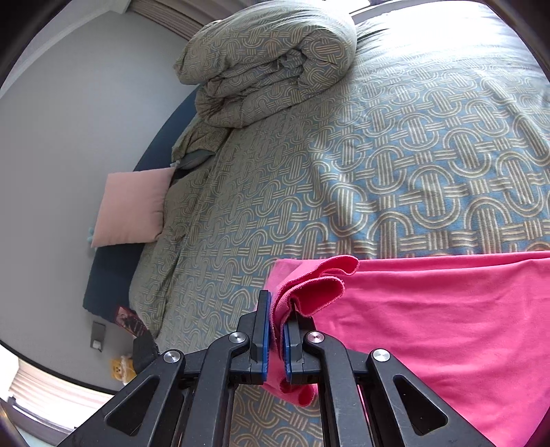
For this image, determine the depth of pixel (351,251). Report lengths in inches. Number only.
10.2
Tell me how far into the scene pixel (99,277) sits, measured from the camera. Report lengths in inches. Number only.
30.5
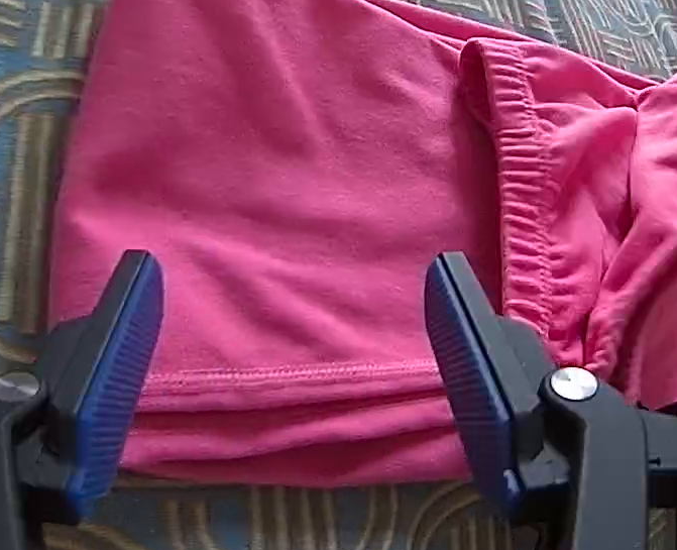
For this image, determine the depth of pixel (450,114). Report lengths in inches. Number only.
8.3
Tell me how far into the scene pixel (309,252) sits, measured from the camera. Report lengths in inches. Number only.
6.8
